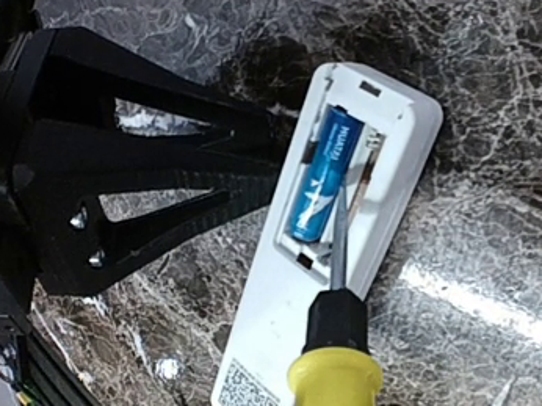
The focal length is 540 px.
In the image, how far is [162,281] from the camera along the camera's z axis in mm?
258

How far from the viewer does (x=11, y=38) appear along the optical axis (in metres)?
0.123

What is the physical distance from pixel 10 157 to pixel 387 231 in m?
0.107

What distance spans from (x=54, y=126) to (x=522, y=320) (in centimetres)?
14.3

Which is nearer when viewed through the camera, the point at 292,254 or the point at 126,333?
the point at 292,254

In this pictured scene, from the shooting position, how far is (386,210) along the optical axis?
147mm

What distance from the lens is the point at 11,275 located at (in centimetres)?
14.4

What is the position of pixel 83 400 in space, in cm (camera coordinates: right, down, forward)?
(-14.0, 14.6, 36.6)

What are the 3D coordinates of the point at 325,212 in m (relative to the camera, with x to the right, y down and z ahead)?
(0.016, 0.003, 0.160)

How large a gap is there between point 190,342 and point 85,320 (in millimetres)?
113

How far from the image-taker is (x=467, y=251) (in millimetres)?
149

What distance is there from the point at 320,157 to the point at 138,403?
22.3 cm

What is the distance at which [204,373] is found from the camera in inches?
9.81

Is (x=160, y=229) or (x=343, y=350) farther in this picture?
(x=160, y=229)

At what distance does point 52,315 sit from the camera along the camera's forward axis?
370 mm

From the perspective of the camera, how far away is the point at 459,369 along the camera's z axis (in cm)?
15.7

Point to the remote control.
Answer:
[332,228]

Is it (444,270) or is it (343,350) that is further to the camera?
(444,270)

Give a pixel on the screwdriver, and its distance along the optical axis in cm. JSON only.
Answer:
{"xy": [332, 383], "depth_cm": 9.4}
